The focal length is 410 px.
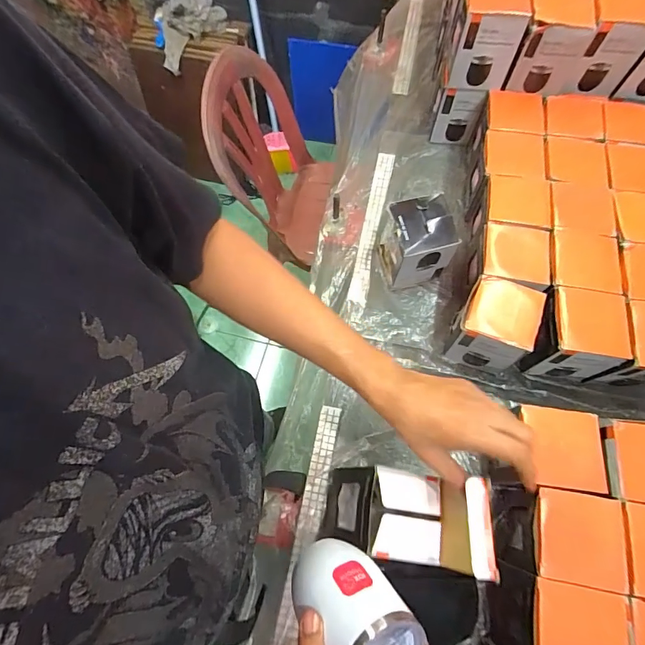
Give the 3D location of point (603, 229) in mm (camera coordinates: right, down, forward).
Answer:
(404, -133, 578)

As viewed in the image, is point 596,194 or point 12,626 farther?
point 596,194

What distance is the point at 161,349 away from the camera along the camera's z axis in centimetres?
24.2

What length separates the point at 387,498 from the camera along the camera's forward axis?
17.44 inches

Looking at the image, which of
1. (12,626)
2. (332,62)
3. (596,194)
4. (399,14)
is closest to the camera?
(12,626)

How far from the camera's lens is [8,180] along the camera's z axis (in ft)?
0.541

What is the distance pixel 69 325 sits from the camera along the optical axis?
0.604 ft

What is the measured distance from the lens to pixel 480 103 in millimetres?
707

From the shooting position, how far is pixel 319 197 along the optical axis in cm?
135.3

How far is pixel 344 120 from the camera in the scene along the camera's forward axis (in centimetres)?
118.5

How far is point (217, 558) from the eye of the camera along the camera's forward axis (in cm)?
29.8

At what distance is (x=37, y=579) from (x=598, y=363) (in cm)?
62.6

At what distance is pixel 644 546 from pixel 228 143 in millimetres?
1005

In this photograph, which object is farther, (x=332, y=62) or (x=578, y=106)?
(x=332, y=62)

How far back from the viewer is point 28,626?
7.59 inches

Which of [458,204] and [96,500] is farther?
[458,204]

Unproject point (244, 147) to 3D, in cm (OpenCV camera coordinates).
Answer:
(-20.1, -45.5, 104.8)

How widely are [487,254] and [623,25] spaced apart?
0.382 metres

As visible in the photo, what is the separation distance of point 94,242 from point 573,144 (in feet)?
2.340

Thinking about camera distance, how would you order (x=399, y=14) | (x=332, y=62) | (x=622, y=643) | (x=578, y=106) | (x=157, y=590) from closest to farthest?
(x=157, y=590) < (x=622, y=643) < (x=578, y=106) < (x=399, y=14) < (x=332, y=62)

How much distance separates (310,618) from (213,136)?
868 millimetres

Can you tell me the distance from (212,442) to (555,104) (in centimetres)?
75.1

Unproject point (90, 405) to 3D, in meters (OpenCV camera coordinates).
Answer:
(-0.106, 0.038, 0.187)
